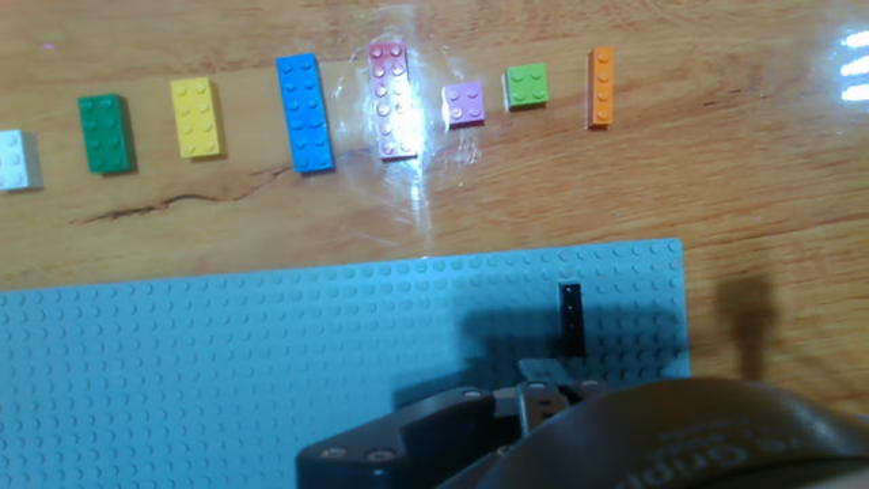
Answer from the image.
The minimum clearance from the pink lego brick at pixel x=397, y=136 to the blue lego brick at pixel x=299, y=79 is 0.020 m.
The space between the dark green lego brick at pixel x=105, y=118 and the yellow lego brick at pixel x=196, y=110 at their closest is 0.020 m.
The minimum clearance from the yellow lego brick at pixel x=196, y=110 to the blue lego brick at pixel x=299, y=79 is 0.027 m.
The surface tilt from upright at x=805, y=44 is 90 degrees.
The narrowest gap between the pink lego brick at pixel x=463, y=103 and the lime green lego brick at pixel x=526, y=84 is 0.011 m.
